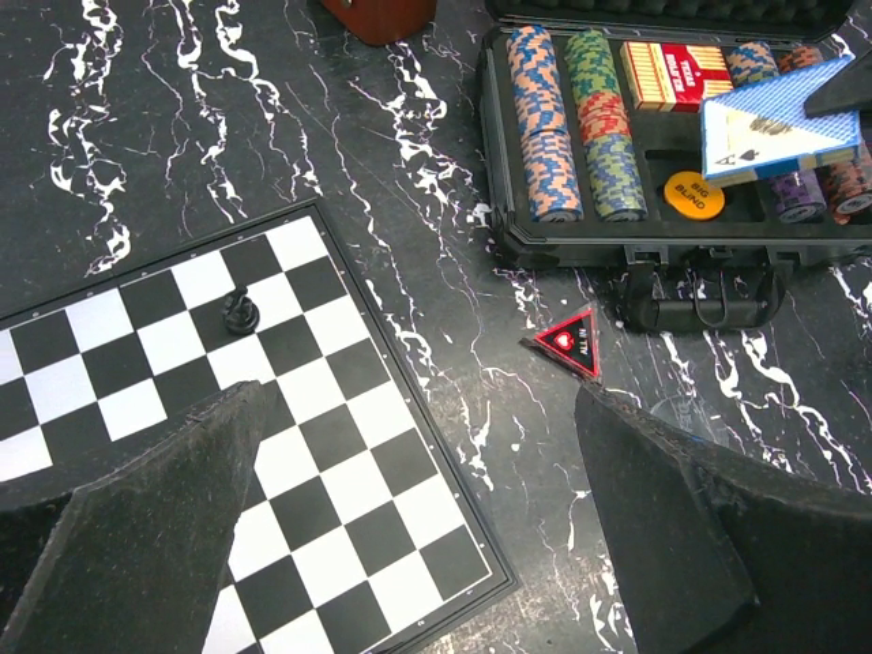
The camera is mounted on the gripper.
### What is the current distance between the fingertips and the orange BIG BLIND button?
Estimated at 38.4 centimetres.

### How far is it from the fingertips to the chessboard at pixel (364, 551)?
That's about 22.5 centimetres.

